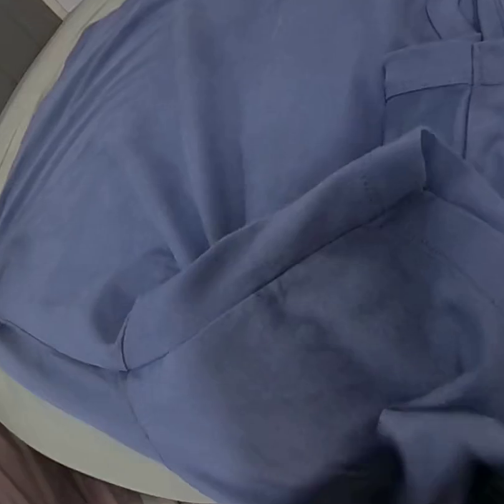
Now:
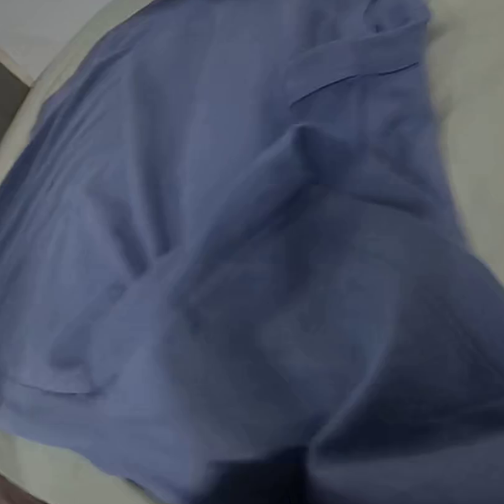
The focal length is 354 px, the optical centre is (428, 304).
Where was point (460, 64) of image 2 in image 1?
out of view
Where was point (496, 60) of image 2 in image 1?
out of view
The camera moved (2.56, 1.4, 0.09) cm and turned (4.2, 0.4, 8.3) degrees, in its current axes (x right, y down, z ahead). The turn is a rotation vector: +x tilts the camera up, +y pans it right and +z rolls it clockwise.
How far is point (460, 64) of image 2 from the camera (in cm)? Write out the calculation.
Same point in image 1: out of view, so can't triangulate
Estimated depth: about 14.0 cm
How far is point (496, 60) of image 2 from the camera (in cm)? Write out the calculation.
Same point in image 1: out of view, so can't triangulate
Estimated depth: about 13.9 cm
